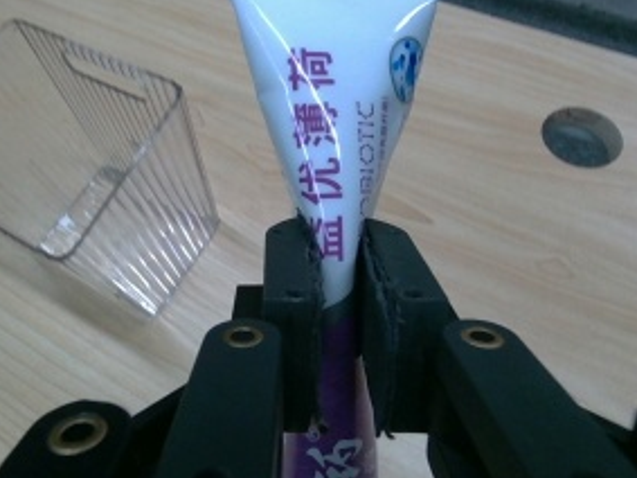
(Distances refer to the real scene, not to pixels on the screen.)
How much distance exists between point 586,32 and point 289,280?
1367 millimetres

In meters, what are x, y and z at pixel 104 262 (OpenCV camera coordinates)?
(-0.091, 0.010, 0.203)

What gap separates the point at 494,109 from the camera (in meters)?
0.34

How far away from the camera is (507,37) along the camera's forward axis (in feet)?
1.21

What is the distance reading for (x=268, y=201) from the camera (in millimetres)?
314

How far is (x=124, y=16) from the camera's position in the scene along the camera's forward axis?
395mm

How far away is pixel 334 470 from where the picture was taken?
10.2 cm

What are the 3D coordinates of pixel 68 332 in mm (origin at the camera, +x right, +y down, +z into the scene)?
(-147, 55, 279)

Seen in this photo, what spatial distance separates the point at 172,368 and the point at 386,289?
0.22 meters

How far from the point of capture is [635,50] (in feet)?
3.78

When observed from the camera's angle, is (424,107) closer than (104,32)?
Yes

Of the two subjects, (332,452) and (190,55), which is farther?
(190,55)

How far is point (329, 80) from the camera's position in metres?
0.08

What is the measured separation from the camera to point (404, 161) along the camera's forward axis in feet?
1.06

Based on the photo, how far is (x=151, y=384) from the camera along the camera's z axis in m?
0.27

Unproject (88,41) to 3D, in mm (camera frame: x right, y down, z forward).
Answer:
(-188, -161, 383)

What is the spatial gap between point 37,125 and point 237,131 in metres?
0.13

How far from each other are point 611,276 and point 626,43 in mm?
1138

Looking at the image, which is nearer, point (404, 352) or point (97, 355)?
point (404, 352)

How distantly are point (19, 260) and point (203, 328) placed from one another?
132mm

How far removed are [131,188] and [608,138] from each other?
0.30 meters

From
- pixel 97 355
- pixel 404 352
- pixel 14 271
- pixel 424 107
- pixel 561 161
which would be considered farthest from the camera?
pixel 424 107

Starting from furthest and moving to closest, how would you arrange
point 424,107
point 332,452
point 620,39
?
point 620,39 > point 424,107 > point 332,452
